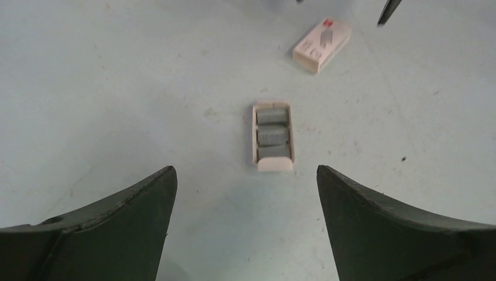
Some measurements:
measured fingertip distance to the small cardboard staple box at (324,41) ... 6 inches
